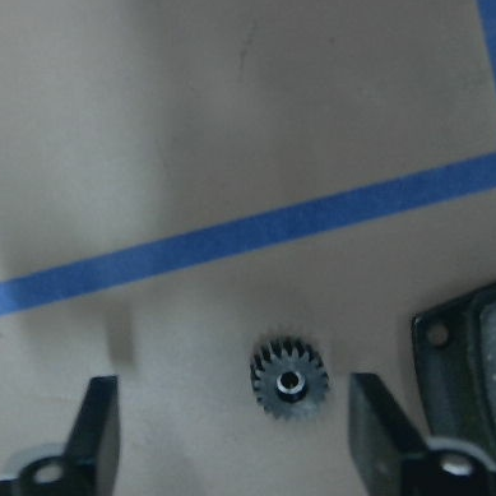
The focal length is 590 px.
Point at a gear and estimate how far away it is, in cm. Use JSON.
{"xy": [290, 378], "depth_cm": 17.2}
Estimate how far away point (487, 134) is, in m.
0.167
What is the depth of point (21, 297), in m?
0.174
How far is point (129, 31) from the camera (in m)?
0.165
